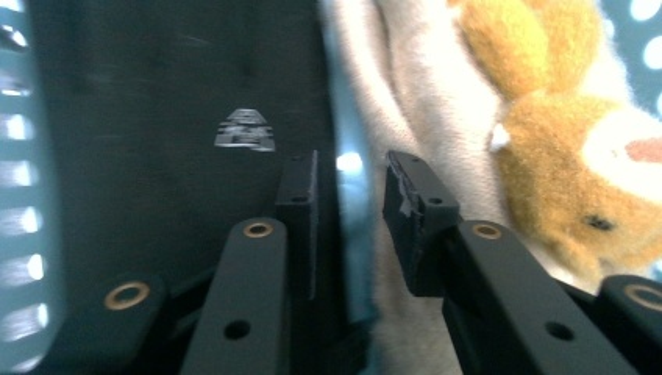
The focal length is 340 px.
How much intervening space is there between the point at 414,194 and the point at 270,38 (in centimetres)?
6.8

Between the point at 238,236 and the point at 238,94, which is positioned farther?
the point at 238,94

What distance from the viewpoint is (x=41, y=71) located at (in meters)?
0.11

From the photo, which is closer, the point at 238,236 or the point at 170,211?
the point at 238,236

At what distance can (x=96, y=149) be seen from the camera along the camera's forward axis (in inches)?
3.92

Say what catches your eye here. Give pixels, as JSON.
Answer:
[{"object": "plush toy", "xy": [562, 164]}]

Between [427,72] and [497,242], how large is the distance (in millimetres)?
61

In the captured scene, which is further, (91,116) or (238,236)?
(91,116)

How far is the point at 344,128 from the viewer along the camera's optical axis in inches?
4.77

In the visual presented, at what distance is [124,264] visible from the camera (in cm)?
9.5

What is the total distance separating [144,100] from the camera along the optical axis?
100 millimetres

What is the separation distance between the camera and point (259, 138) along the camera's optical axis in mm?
103

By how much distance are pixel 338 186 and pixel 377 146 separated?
0.74 inches

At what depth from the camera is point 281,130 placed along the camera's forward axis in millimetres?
106

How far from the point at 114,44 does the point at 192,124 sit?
0.04 m

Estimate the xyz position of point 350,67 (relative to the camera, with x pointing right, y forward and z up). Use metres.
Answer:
(0.007, 0.117, 0.041)

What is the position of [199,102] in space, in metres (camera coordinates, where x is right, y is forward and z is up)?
(-0.039, 0.101, 0.025)

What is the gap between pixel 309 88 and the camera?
0.369 feet
